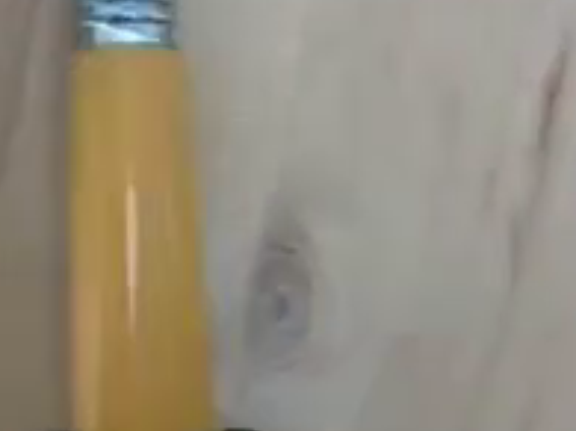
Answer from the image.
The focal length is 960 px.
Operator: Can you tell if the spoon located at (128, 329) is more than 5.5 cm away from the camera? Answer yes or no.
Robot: Yes.
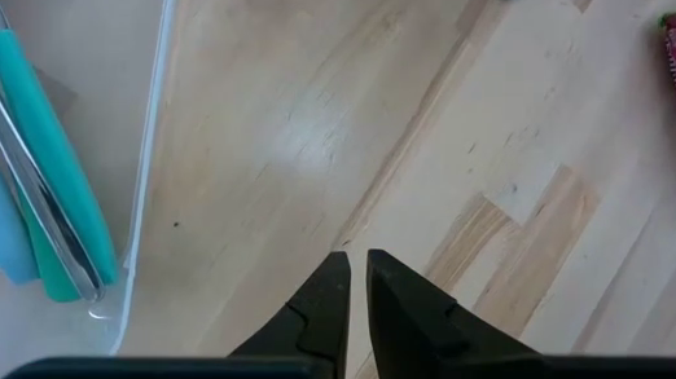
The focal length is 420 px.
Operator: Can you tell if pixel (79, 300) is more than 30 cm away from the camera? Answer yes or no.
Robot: No.
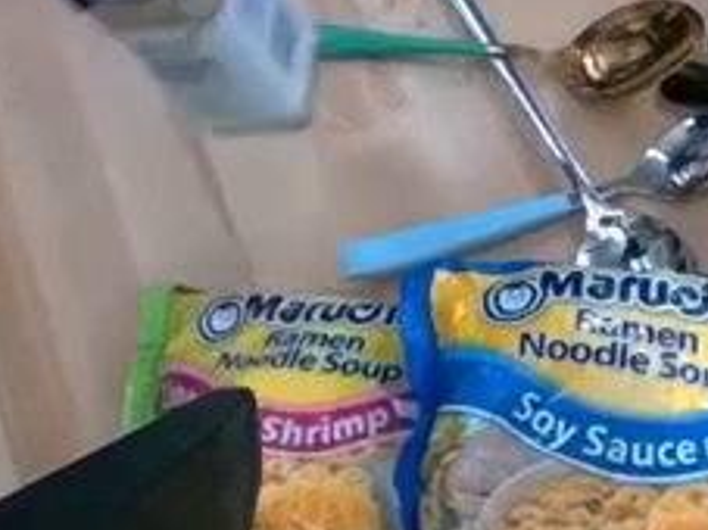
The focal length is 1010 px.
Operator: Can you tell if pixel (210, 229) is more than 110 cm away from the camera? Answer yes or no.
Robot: No.
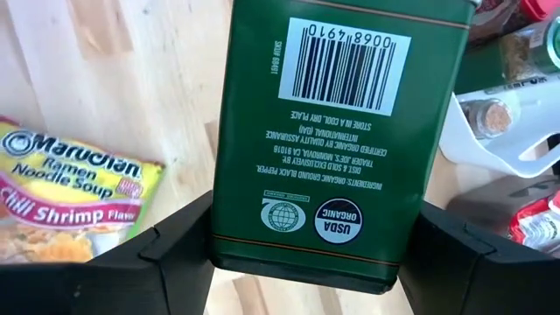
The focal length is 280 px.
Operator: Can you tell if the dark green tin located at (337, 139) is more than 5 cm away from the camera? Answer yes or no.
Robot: Yes.
